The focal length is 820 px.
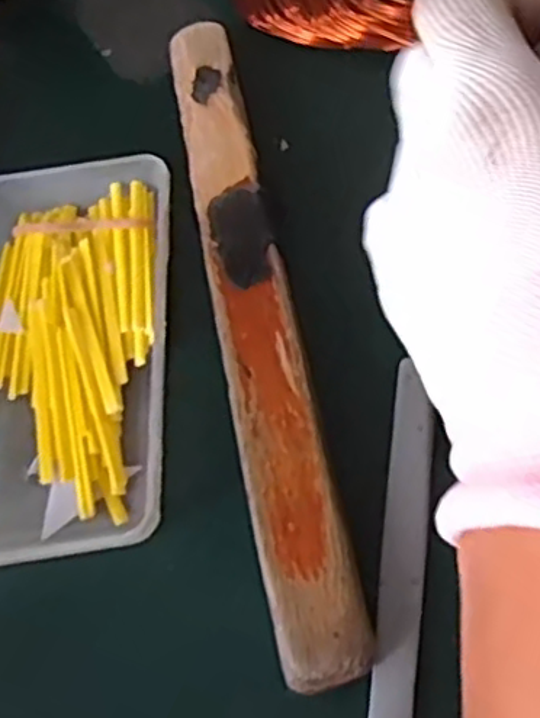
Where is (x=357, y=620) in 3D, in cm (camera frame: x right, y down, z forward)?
(2.8, 7.4, 25.5)

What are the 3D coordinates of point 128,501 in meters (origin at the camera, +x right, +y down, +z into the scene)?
(-0.046, 0.046, 0.306)

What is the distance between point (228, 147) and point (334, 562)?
168 mm

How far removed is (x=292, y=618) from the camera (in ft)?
0.85

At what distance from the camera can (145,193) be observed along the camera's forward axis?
0.35 metres

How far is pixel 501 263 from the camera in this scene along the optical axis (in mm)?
178

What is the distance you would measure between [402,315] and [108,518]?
0.460ft

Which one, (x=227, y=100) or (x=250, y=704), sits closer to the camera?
(x=250, y=704)

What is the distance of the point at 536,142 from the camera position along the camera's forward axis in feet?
0.56

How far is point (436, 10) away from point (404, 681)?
192mm

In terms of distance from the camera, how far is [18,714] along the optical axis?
0.29m

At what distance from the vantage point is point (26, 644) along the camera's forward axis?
0.991 feet

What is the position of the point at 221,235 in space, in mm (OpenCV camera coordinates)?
(-17, -48, 317)

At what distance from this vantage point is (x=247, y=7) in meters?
0.39

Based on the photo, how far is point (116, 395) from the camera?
316 mm

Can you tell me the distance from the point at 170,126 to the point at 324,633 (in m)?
0.21

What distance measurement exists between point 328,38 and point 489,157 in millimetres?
217

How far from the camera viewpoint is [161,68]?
383mm

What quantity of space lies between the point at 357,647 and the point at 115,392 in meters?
0.12
